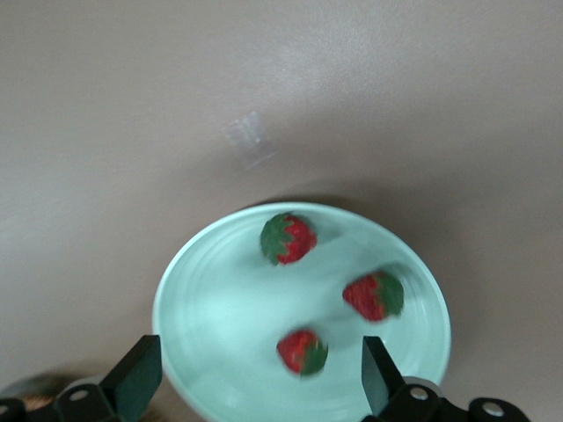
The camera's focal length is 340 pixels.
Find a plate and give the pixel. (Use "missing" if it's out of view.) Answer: x=211, y=290
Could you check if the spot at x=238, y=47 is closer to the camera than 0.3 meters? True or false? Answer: true
